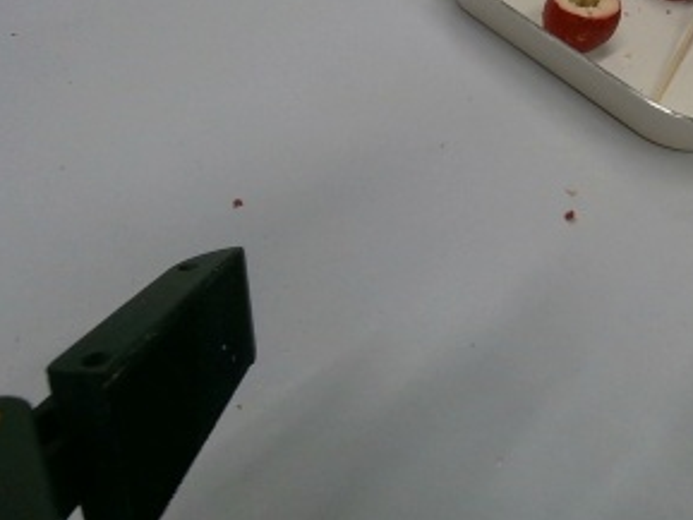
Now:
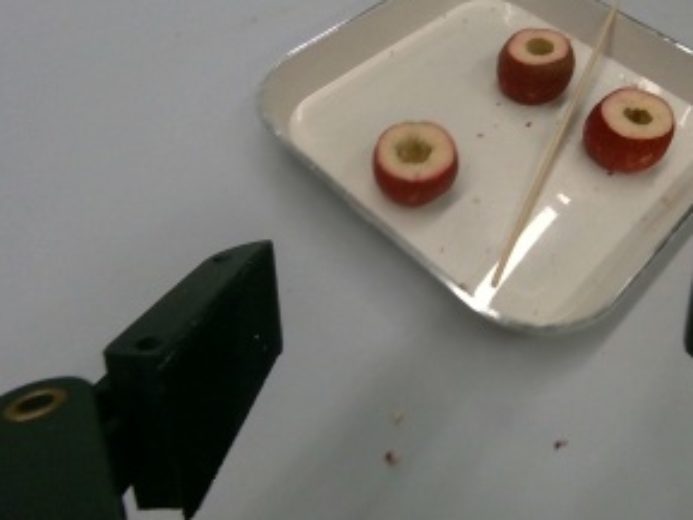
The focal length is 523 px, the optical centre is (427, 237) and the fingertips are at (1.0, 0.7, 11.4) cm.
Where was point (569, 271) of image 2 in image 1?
out of view
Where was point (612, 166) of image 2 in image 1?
out of view
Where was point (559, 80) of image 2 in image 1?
out of view
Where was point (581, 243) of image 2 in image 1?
out of view
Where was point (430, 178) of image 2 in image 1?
[601, 18]
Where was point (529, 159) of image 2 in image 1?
[670, 35]
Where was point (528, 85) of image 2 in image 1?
out of view
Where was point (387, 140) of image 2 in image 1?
out of view
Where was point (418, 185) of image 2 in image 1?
[590, 23]
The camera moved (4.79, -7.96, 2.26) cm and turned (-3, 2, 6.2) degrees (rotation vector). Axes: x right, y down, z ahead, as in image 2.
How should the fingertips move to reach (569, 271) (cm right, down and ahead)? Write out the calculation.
Match in image 1: out of view, so can't triangulate
Depth ~ 17.3 cm
Right of the camera = (x - centre x) * depth / focal length = (569 - 427) * 17.3 / 523 = 4.7 cm
Down from the camera = (y - centre y) * depth / focal length = (271 - 237) * 17.3 / 523 = 1.1 cm
Offset = (right, down, depth) - fingertips = (4.7, 1.1, 17.3) - (1.0, 0.7, 11.4) = (3.7, 0.4, 5.9) cm
Is that point where the fingertips would close? no
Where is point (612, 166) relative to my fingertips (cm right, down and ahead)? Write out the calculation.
Match in image 1: out of view, so can't triangulate
Depth ~ 19.0 cm
Right of the camera = (x - centre x) * depth / focal length = (612 - 427) * 19.0 / 523 = 6.7 cm
Down from the camera = (y - centre y) * depth / focal length = (166 - 237) * 19.0 / 523 = -2.6 cm
Offset = (right, down, depth) - fingertips = (6.7, -2.6, 19.0) - (1.0, 0.7, 11.4) = (5.7, -3.3, 7.6) cm
Is that point where the fingertips would close? no
